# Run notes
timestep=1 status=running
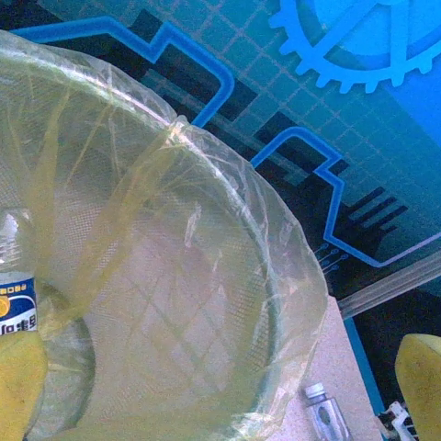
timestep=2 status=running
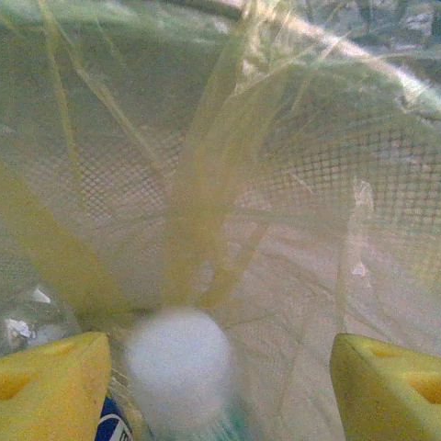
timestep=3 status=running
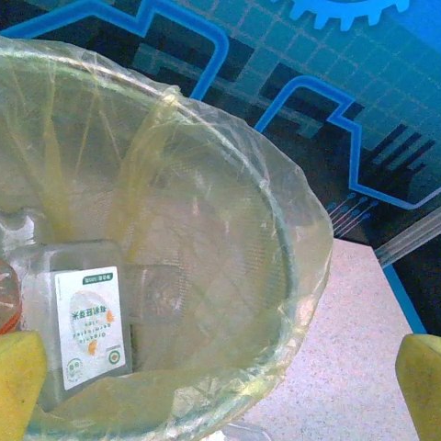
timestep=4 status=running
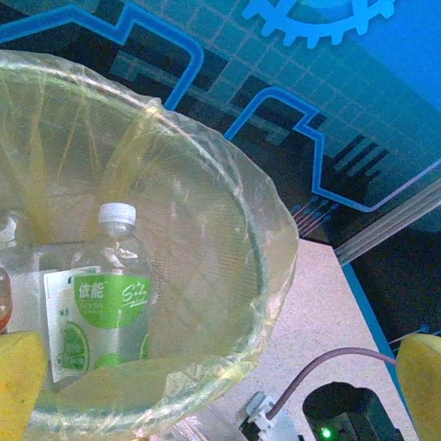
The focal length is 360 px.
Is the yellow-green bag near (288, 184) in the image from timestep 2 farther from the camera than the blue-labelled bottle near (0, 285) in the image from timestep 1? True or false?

False.

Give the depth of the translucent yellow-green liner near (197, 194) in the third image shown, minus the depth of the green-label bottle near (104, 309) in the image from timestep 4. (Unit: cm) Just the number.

4.9

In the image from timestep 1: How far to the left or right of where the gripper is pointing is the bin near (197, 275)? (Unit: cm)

2.0 to the left

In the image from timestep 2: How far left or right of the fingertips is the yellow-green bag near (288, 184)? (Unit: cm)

2.6 to the right

